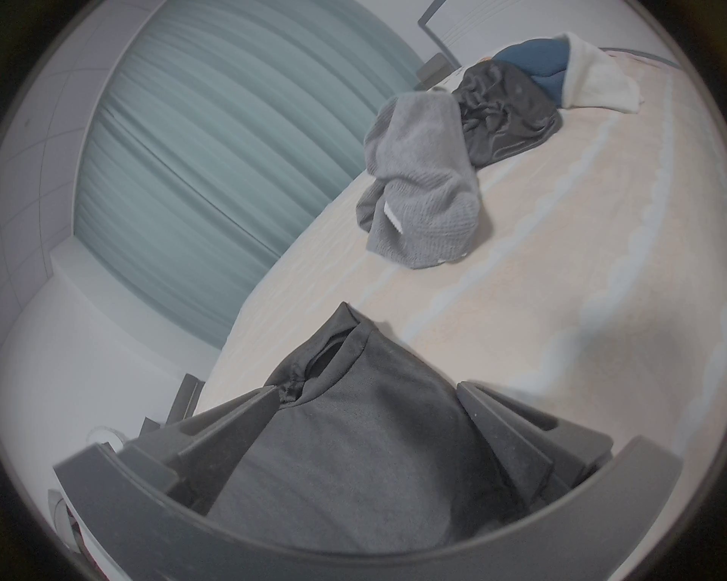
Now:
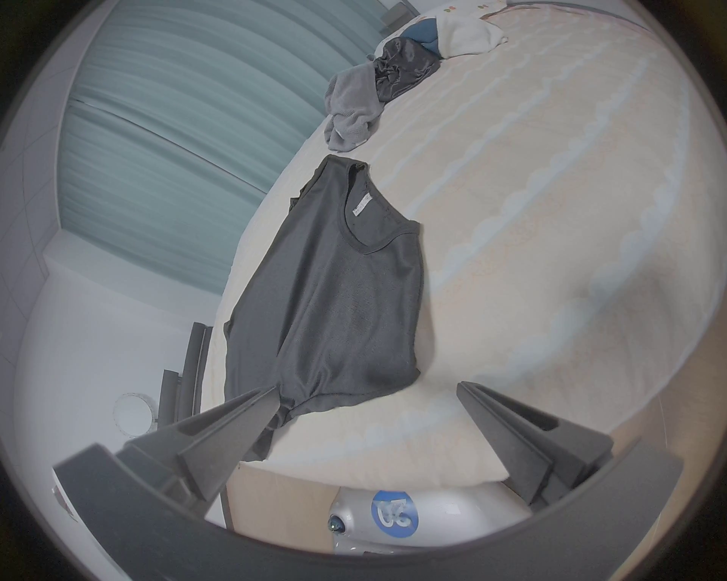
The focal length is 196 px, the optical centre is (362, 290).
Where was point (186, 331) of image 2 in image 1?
[177, 379]
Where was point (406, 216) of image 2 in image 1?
out of view
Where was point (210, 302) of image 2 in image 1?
[206, 355]
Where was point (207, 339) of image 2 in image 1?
[197, 392]
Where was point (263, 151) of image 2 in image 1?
[281, 209]
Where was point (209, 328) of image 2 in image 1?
[201, 383]
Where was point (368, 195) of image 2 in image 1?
out of view
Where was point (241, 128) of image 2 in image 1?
[260, 180]
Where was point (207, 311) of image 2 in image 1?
[202, 364]
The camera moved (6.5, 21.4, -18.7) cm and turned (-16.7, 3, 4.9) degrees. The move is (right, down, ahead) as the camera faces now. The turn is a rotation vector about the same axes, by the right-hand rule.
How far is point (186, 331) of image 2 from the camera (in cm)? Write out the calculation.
Same point in image 1: (177, 379)
Lens distortion: too large to triangulate
Depth by eye: about 178.2 cm
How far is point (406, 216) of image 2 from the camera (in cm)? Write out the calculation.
Same point in image 1: out of view, so can't triangulate
Depth by eye: about 17.7 cm
